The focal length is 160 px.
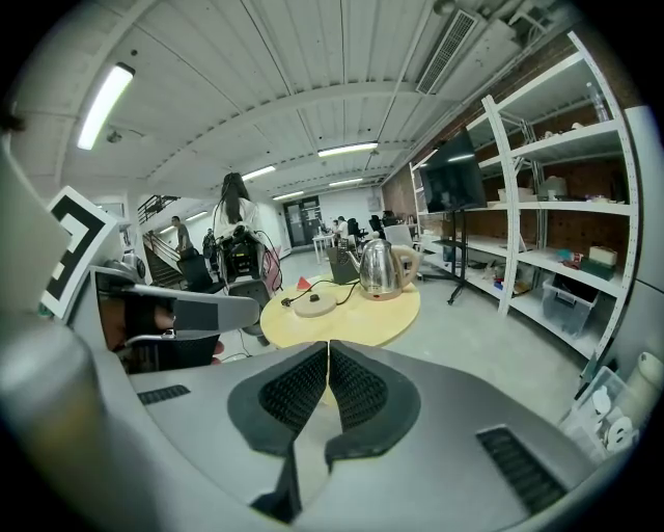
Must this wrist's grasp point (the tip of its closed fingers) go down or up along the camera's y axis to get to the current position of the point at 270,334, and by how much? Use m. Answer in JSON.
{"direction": "down", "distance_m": 0.154}

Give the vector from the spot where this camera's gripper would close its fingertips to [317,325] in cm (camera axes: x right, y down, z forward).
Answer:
(-2.5, 12.7, 32.3)

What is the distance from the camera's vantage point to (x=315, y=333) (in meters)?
0.40

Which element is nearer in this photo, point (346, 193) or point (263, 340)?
point (263, 340)

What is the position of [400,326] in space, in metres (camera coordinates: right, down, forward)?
(0.180, 0.160, 0.357)

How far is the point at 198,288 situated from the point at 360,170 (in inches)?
224.75

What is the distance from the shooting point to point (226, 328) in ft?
0.34

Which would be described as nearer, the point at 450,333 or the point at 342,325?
the point at 342,325

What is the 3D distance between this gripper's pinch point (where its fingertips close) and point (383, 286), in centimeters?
43.1

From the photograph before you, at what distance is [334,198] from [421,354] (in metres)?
5.28

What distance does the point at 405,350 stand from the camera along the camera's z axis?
3.488ft

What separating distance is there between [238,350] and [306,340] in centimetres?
148.1

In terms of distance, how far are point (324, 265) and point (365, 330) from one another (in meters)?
3.78

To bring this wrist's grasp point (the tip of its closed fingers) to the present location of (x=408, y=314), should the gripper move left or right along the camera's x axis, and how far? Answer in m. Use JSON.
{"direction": "right", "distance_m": 0.227}

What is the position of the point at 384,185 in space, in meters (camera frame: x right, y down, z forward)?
(1.962, -2.755, 5.071)

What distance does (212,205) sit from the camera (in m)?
4.43

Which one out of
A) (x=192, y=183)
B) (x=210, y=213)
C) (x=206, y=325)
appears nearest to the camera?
(x=206, y=325)

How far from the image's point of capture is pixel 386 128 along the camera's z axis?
260.6 centimetres

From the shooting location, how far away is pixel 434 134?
2.21 meters

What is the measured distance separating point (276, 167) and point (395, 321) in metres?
4.50

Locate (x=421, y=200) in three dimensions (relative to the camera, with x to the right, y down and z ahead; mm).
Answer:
(1810, -1230, 2683)

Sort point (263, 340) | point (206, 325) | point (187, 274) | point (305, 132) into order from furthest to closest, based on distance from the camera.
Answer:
point (305, 132), point (187, 274), point (263, 340), point (206, 325)

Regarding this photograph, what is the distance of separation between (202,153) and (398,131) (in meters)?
4.09

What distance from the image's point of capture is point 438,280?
6.716ft

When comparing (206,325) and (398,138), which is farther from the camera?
(398,138)

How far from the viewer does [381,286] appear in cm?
49.7

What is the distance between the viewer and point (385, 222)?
2952 millimetres
